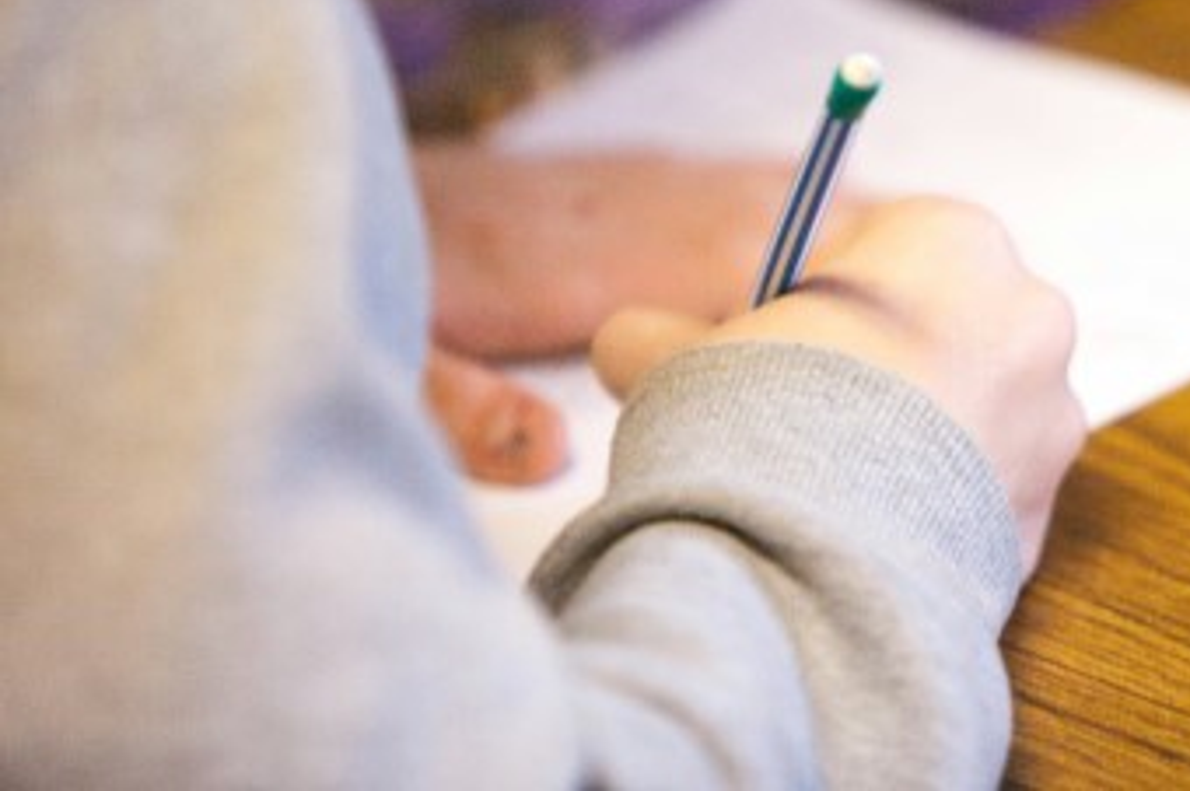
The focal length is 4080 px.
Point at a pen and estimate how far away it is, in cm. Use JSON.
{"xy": [817, 176], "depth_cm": 80.0}
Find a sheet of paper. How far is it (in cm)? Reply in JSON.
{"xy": [1030, 152], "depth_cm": 100.0}
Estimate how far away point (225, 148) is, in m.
0.66
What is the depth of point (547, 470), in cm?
85.5
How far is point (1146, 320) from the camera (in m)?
0.91
